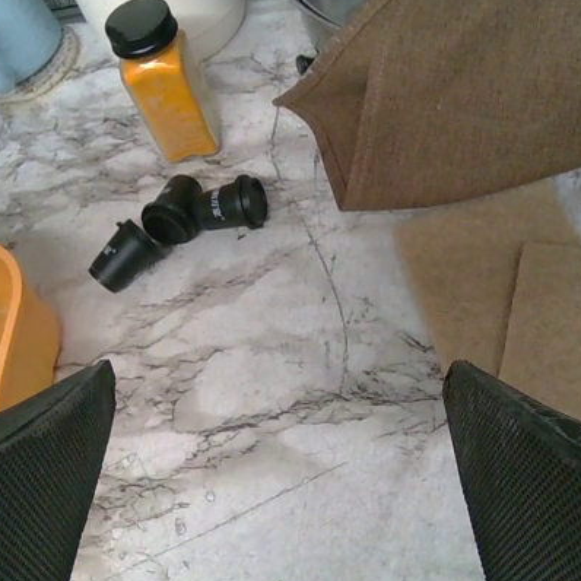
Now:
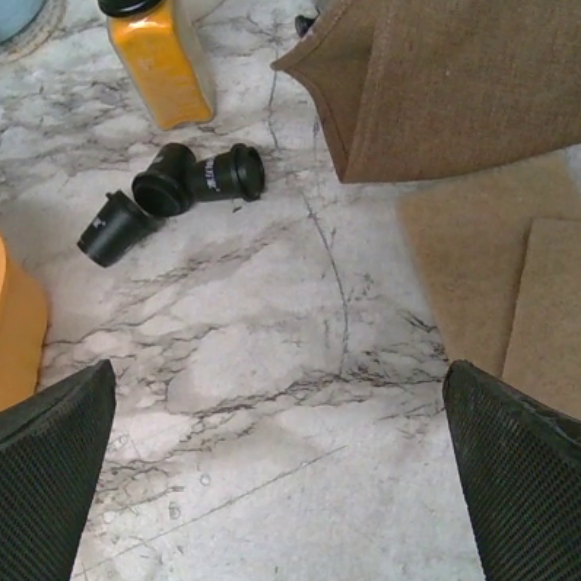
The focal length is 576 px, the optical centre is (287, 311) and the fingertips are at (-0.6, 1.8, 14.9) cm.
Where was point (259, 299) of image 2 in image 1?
[262, 322]
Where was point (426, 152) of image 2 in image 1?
[420, 181]
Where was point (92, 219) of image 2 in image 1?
[103, 247]
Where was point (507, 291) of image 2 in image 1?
[499, 311]
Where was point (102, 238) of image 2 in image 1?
[113, 265]
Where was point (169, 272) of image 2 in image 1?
[176, 297]
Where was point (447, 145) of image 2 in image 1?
[440, 174]
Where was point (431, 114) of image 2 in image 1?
[424, 145]
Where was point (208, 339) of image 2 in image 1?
[213, 360]
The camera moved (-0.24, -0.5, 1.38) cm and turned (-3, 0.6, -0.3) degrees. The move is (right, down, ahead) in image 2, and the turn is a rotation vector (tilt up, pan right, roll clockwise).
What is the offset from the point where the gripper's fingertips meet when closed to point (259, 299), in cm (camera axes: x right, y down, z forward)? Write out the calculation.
Match in image 1: (262, 322)
Lens distortion: small
Without the rotation = (262, 322) rotated by (3, -0.6, 0.3) degrees = (256, 292)
Shift in y = 292 - 299 = -7 px, too small to triangulate
Estimated depth ≈ 33.7 cm
Right of the camera = (x - centre x) · depth / focal length = (259 - 287) · 33.7 / 576 = -1.6 cm
Down from the camera = (y - centre y) · depth / focal length = (299 - 311) · 33.7 / 576 = -0.7 cm
Offset = (right, down, depth) - fingertips = (-1.6, -0.7, 33.7) - (-0.6, 1.8, 14.9) = (-1.0, -2.5, 18.8) cm
Between the fingers? no
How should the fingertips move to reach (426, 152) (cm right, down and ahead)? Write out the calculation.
Match in image 1: (420, 181)
Lens distortion: small
Without the rotation = (420, 181) rotated by (3, -0.6, 0.3) degrees = (416, 150)
Shift in x = 416 - 426 = -10 px
Pixels from centre = 416 - 287 = 129 px
Depth = (focal length · move right - pixels from centre · move ahead) / shift = (576 · (-0.24) - 129 · 1.38) / (-10) = (-138.24 - 178.02) / (-10) = -316.26 / (-10) = 31.6 cm
Right of the camera = (x - centre x) · depth / focal length = (426 - 287) · 31.6 / 576 = 7.6 cm
Down from the camera = (y - centre y) · depth / focal length = (152 - 311) · 31.6 / 576 = -8.7 cm
Offset = (right, down, depth) - fingertips = (7.6, -8.7, 31.6) - (-0.6, 1.8, 14.9) = (8.2, -10.5, 16.7) cm
Between the fingers? no
